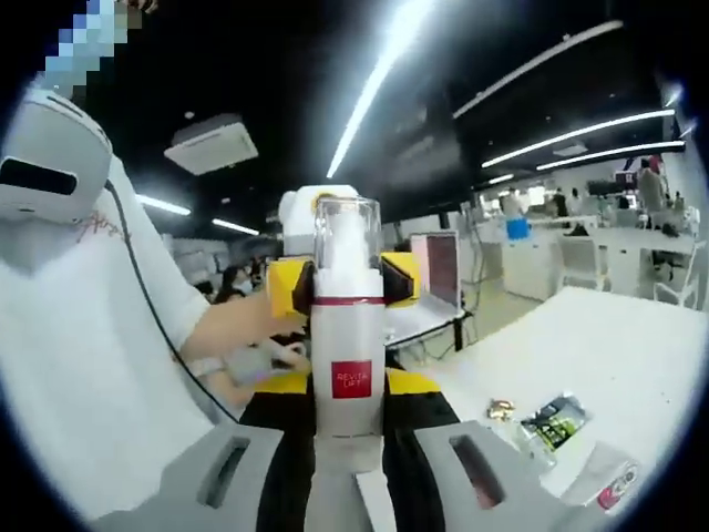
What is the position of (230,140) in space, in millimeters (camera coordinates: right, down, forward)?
(-1324, -1415, 2087)

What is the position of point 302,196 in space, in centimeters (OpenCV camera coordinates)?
(-4.2, -6.3, 20.0)

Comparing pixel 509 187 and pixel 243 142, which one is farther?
pixel 509 187

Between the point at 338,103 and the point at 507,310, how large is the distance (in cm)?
296.1

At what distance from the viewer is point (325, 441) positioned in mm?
79

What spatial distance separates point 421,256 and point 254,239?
4793mm

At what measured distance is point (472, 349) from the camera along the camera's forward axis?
0.650 metres

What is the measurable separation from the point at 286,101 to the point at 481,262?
3.420 m

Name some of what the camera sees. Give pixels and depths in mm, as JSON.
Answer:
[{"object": "white pump bottle", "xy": [348, 366], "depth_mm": 84}, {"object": "laptop", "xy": [438, 266], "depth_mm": 732}]

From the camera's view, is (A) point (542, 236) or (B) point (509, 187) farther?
(B) point (509, 187)

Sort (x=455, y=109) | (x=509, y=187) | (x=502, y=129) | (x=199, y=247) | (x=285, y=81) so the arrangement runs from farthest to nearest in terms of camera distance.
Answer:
(x=199, y=247), (x=509, y=187), (x=502, y=129), (x=455, y=109), (x=285, y=81)

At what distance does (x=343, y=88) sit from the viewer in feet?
6.025

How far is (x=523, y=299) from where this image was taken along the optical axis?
231.8 centimetres

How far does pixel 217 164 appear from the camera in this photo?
2.528 meters

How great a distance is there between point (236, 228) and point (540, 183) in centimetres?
692.7

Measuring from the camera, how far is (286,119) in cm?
218.9

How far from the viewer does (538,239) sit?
209.2 cm

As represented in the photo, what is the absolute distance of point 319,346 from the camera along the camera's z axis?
0.088 m
